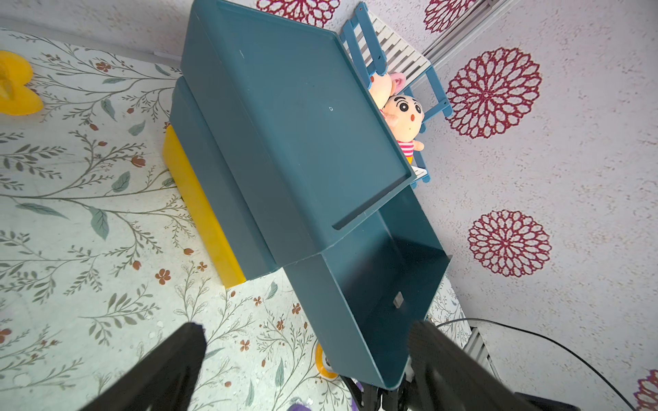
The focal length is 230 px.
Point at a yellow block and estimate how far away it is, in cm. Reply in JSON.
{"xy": [209, 227], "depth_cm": 28.2}
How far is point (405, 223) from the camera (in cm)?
31.5
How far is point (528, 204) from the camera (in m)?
0.584
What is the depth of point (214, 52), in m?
0.176
